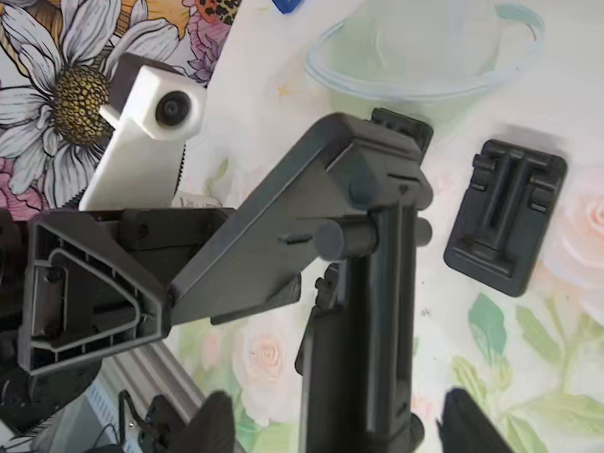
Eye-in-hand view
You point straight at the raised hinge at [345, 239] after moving 0.2 centimeters to the right and 1.5 centimeters up.
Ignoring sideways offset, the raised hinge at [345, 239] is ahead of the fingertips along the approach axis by 3.9 centimeters.
